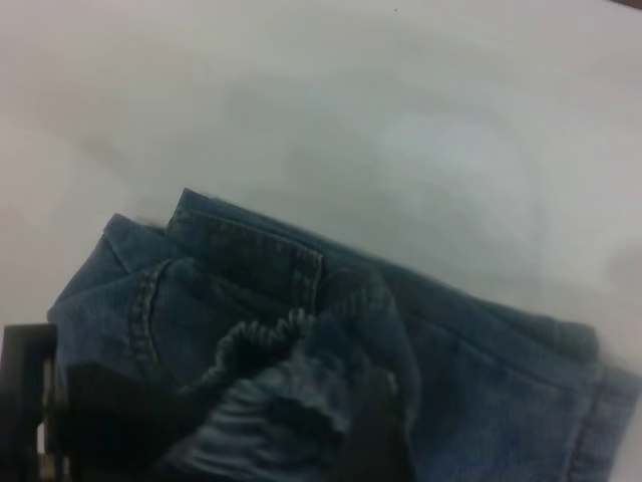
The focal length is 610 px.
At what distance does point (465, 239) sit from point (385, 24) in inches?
5.05

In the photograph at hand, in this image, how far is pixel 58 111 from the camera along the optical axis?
1.372 feet

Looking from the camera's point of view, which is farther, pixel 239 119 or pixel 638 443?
pixel 239 119

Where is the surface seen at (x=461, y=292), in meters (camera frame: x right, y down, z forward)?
(0.073, 0.023, 0.303)

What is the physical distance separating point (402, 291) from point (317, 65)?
13.8 cm

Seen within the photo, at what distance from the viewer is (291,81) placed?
35.3 centimetres

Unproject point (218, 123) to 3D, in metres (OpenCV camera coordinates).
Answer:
(-0.059, -0.075, 0.368)

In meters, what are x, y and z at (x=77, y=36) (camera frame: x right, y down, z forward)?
(-0.162, -0.144, 0.421)

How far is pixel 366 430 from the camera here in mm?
98

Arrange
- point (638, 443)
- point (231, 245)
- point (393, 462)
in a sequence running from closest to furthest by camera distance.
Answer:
point (393, 462), point (638, 443), point (231, 245)

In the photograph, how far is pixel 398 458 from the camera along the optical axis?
0.091 m

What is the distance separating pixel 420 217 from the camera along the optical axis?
314mm

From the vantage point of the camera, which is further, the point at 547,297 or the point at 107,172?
the point at 107,172

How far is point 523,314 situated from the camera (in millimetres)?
289

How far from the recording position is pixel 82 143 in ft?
1.334

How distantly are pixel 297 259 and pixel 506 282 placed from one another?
10.6 cm

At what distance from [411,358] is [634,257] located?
0.110 meters

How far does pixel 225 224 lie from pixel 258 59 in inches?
4.01

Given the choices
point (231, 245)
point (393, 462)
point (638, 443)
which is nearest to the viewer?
point (393, 462)

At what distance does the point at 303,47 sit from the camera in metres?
0.354

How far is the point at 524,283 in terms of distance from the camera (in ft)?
0.955

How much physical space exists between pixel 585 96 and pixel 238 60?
0.195 m

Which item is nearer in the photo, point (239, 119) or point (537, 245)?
point (537, 245)
